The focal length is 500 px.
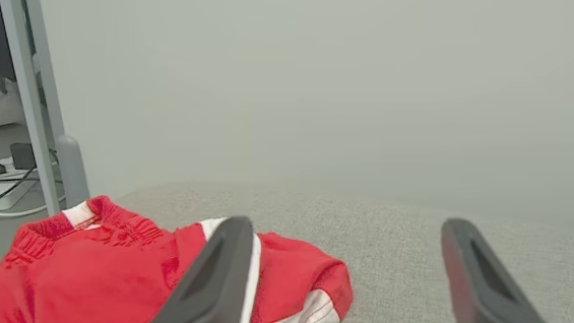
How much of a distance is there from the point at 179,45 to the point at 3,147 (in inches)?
35.64

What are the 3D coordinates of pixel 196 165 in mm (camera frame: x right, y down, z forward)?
(-144, 7, 849)

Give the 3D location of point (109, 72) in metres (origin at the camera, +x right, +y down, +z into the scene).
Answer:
(-0.273, -0.138, 0.839)

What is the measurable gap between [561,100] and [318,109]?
332mm

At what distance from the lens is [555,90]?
605 mm

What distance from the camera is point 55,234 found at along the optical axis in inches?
15.42

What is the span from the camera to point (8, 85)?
1558 millimetres

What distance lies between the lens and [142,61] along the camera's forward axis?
2.655 ft

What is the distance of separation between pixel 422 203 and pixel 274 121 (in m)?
0.254

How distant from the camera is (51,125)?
935mm

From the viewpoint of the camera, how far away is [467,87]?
2.116 ft

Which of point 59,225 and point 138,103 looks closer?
point 59,225

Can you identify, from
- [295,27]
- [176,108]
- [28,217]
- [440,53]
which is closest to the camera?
[440,53]

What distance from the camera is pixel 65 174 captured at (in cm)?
94.4

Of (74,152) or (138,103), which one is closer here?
(138,103)

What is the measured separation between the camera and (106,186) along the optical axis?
36.62 inches

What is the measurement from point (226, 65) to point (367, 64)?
0.693 feet

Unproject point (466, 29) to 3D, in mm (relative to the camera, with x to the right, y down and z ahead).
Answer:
(230, -169, 621)

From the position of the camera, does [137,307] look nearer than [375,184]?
Yes

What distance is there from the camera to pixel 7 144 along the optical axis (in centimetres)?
145.6

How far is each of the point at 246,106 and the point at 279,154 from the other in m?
0.089

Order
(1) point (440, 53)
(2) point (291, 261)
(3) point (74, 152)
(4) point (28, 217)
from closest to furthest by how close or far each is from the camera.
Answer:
1. (2) point (291, 261)
2. (1) point (440, 53)
3. (3) point (74, 152)
4. (4) point (28, 217)

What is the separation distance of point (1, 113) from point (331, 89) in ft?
3.976
